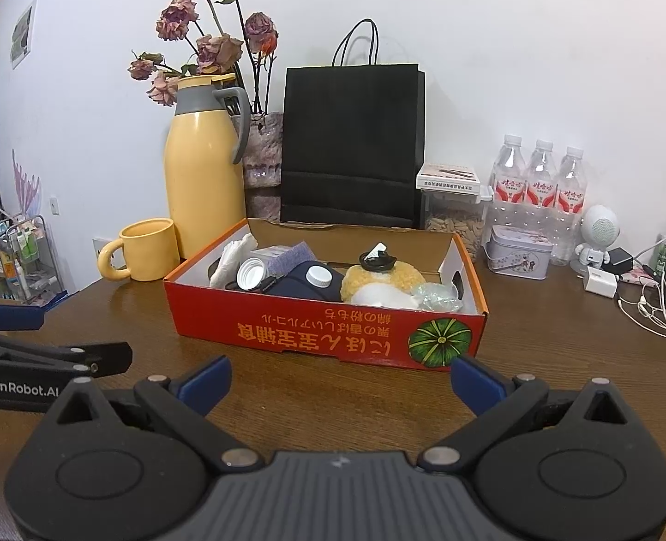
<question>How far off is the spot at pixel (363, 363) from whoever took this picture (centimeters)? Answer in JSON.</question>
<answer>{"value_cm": 33.3}</answer>
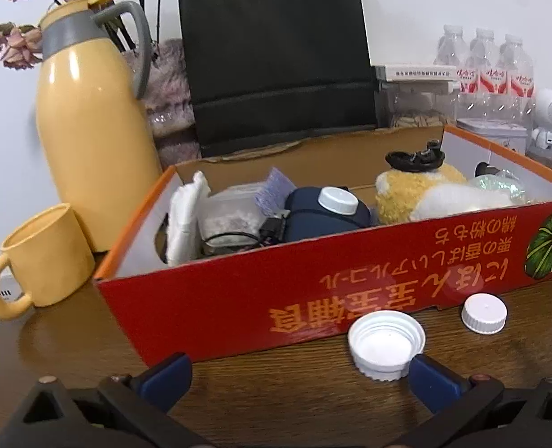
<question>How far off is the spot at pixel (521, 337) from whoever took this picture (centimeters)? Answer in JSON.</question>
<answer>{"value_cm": 15.3}</answer>
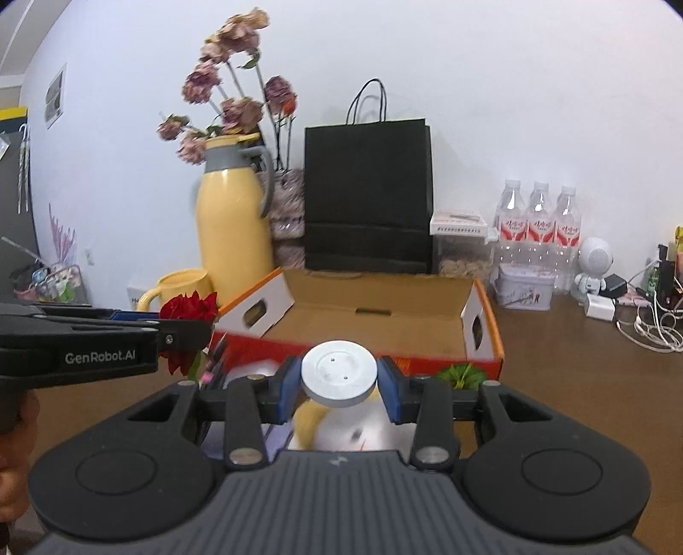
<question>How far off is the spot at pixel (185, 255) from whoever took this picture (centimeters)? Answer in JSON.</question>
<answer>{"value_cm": 97.9}</answer>
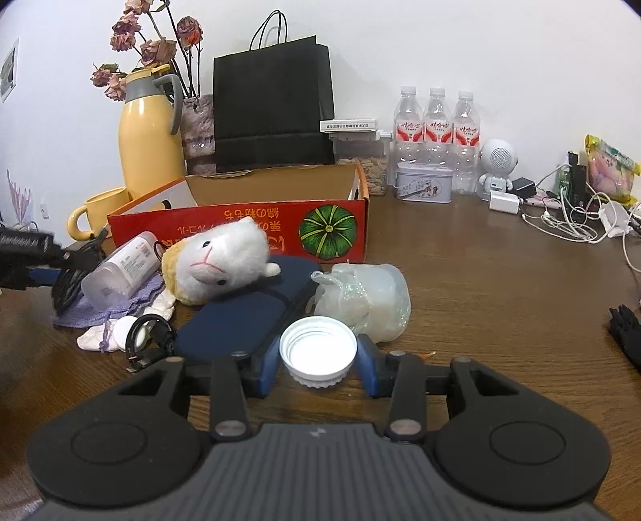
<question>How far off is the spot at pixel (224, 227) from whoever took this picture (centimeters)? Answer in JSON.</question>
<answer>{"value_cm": 20.7}</answer>
